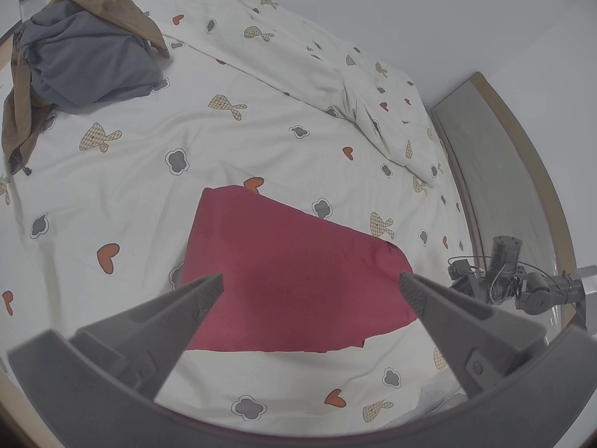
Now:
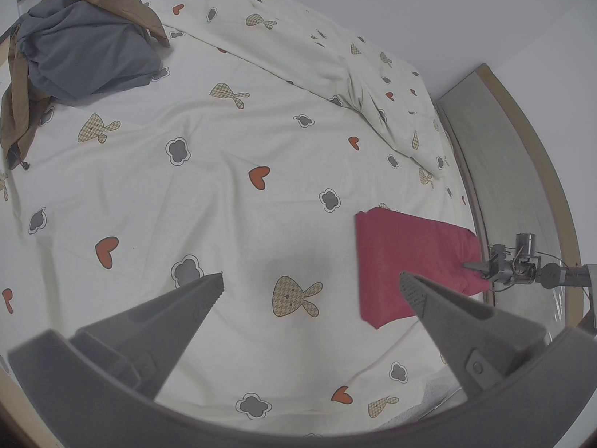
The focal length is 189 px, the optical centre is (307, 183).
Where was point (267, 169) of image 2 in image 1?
[261, 180]
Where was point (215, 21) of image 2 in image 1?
[214, 33]
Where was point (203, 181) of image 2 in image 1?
[201, 190]
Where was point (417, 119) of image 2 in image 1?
[411, 129]
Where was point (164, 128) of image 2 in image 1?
[164, 138]
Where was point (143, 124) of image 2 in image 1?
[144, 133]
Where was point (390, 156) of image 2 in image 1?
[384, 165]
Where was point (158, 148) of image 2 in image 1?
[159, 158]
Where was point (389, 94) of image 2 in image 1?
[383, 104]
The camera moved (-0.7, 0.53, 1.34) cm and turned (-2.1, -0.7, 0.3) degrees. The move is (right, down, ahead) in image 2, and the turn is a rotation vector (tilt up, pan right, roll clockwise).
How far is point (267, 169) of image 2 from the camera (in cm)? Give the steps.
Match in image 1: (261, 180)
Lens distortion: small
Corrected for the turn = (261, 180) rotated by (2.1, 0.7, -0.3) degrees = (263, 173)
Disparity in x = 263 − 267 = -4 px, too small to triangulate
Depth by eye ≈ 33.3 cm
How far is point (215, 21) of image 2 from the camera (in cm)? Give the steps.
Match in image 1: (214, 33)
Lens distortion: too large to triangulate
Depth by eye ≈ 39.9 cm
